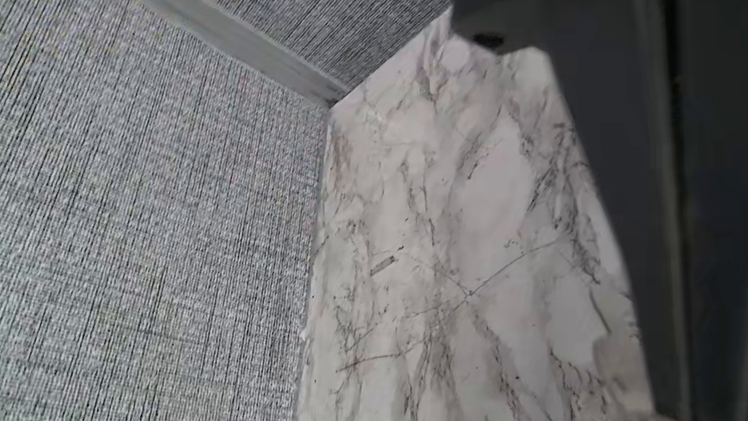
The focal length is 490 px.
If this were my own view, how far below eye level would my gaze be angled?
34 degrees
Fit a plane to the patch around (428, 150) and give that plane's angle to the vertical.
90 degrees
